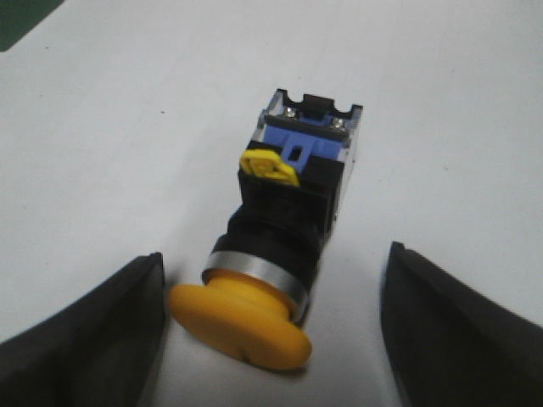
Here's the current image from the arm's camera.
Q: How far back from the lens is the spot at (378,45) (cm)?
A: 20.3 centimetres
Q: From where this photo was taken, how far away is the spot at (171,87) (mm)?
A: 193 millimetres
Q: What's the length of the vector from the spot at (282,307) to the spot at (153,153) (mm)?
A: 96 millimetres
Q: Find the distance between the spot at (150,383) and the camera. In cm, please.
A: 11.9 centimetres
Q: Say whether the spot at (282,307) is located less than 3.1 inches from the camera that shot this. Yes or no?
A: no
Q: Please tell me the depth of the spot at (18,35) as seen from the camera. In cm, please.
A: 21.6 centimetres
